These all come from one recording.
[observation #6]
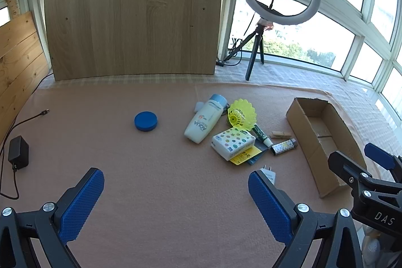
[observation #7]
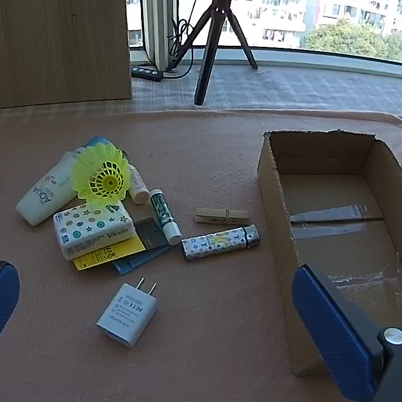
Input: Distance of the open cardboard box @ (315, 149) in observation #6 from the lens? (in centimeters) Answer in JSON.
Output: {"estimate_cm": 29.1}
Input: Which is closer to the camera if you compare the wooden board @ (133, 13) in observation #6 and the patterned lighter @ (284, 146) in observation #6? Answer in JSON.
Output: {"estimate": "patterned lighter"}
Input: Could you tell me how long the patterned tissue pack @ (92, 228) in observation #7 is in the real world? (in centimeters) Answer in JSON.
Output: {"estimate_cm": 7.0}
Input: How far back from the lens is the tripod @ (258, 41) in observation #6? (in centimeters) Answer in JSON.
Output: {"estimate_cm": 49.3}
